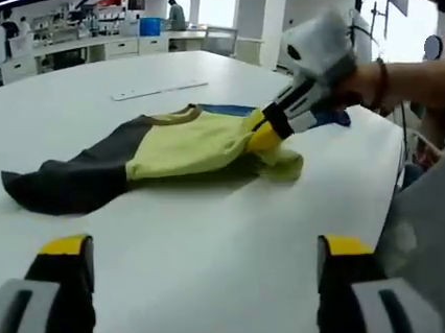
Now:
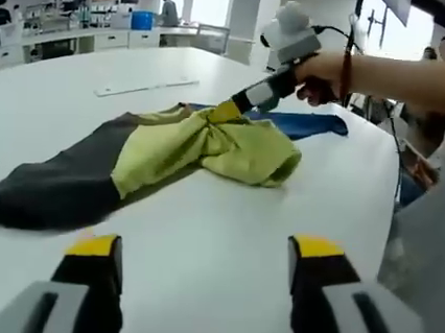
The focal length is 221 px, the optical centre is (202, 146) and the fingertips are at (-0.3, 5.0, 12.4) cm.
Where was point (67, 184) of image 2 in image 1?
[89, 177]
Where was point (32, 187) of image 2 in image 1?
[58, 178]
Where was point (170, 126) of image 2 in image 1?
[182, 126]
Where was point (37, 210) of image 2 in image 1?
[63, 198]
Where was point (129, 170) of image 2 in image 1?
[145, 166]
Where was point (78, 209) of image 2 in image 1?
[99, 199]
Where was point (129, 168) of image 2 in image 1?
[145, 164]
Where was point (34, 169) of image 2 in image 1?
[60, 165]
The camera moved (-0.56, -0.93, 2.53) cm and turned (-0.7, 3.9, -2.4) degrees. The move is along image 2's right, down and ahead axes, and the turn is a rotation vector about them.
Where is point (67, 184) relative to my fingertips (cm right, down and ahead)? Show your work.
Match in image 1: (89, 177)
Lens distortion: too large to triangulate
Depth ≈ 19.0 cm
Right of the camera ≈ -13.6 cm
Down from the camera ≈ 3.8 cm
Offset = (right, down, depth) - fingertips = (-13.6, 3.8, 19.0) - (-0.3, 5.0, 12.4) = (-13.3, -1.2, 6.6) cm
If I closed now, would that point be between the fingertips? no
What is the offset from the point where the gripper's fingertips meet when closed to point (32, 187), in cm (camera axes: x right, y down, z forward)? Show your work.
Match in image 1: (58, 178)
Lens distortion: too large to triangulate
Depth ≈ 17.3 cm
Right of the camera ≈ -17.3 cm
Down from the camera ≈ 4.1 cm
Offset = (right, down, depth) - fingertips = (-17.3, 4.1, 17.3) - (-0.3, 5.0, 12.4) = (-17.0, -0.9, 4.9) cm
If I closed now, would that point be between the fingertips? no
